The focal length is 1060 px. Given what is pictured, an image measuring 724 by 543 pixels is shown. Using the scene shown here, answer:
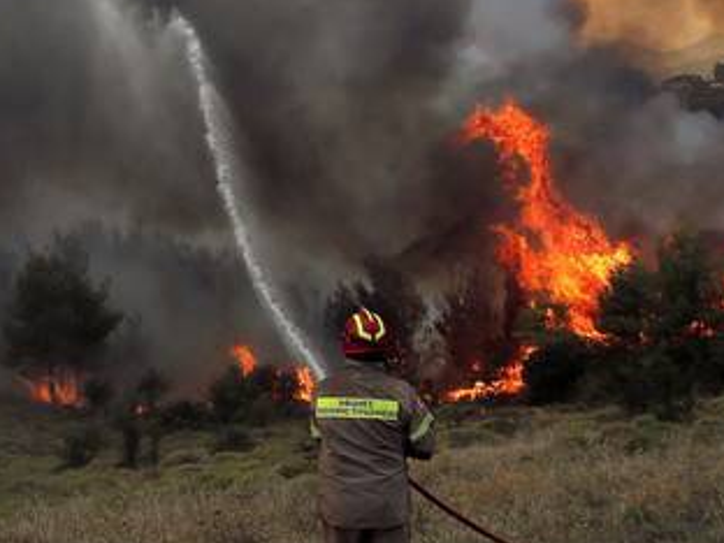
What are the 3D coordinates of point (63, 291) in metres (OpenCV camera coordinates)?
(-16.55, 1.06, 58.53)

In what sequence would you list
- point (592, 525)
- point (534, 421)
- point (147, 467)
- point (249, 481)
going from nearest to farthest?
1. point (592, 525)
2. point (249, 481)
3. point (147, 467)
4. point (534, 421)

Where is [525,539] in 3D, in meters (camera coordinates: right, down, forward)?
(1.81, 2.96, 12.10)

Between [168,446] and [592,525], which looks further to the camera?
[168,446]

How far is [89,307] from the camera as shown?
59551mm

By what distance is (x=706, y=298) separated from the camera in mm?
53888

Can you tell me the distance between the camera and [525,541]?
12.0 meters

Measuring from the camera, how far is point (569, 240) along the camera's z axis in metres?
80.3

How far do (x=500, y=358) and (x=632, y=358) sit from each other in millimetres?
16748

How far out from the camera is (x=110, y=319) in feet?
200

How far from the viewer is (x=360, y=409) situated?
28.6ft

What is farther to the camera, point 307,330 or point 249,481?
point 307,330

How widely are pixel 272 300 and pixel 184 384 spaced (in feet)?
37.7

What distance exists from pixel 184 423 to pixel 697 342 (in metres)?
24.8

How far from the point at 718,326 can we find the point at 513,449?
32984 millimetres

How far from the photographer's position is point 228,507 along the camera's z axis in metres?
15.2

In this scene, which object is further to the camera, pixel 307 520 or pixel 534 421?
pixel 534 421

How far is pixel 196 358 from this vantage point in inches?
2745

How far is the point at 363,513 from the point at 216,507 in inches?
290

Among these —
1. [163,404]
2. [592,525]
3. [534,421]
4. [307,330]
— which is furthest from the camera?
[307,330]

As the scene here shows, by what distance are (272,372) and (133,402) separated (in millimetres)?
10739

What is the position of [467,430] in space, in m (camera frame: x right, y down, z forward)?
(3.26, 4.91, 33.60)

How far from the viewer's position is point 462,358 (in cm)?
7187
